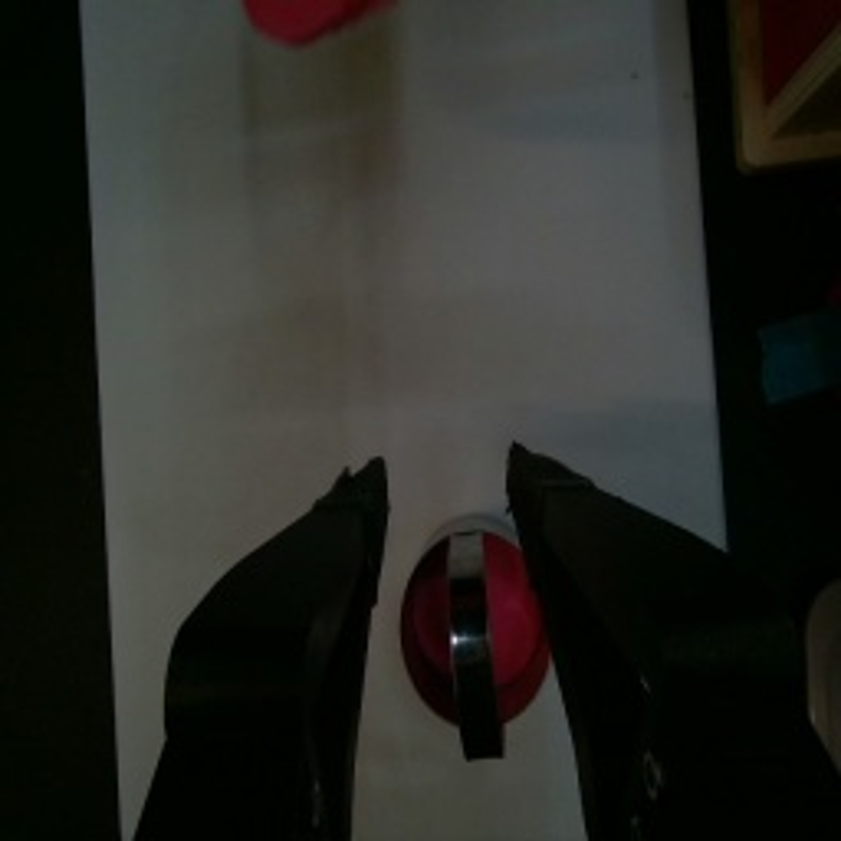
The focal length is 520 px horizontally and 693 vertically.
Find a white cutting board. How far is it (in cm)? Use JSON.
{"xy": [428, 238], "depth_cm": 22.2}
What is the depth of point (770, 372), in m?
0.204
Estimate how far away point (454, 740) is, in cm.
21.9
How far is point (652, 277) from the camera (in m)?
0.210
